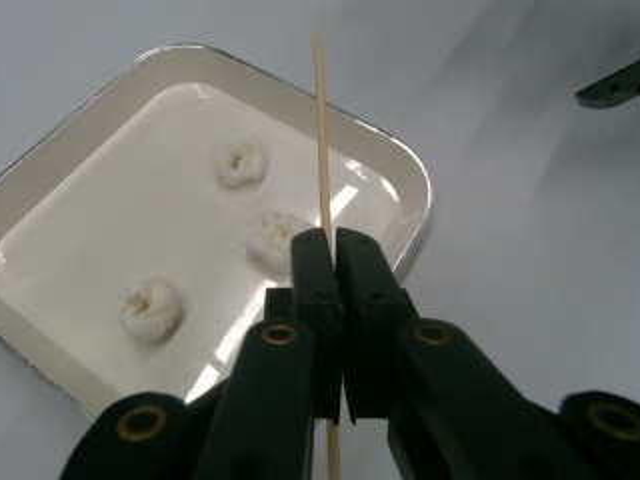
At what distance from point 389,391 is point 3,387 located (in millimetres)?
147

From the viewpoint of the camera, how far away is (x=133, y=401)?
0.058 metres

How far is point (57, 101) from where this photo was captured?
0.205 meters

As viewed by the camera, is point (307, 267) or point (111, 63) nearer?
point (307, 267)

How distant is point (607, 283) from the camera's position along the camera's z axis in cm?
18.4

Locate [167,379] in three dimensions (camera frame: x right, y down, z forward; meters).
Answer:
(-0.055, 0.050, 0.151)

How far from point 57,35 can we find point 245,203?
0.503ft

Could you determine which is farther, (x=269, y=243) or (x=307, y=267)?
(x=269, y=243)

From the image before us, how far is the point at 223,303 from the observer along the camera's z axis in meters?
0.165

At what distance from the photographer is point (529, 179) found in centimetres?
20.4

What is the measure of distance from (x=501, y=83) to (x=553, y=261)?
0.100 m

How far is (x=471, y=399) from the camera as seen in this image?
0.058 m

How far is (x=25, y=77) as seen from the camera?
8.30 inches

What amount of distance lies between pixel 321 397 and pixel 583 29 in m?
0.271

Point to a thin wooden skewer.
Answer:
(323, 129)

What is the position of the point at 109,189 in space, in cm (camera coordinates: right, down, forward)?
(-9.3, -2.2, 18.3)

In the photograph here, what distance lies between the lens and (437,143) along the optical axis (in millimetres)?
211

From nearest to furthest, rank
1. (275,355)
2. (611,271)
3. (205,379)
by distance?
(275,355) < (205,379) < (611,271)
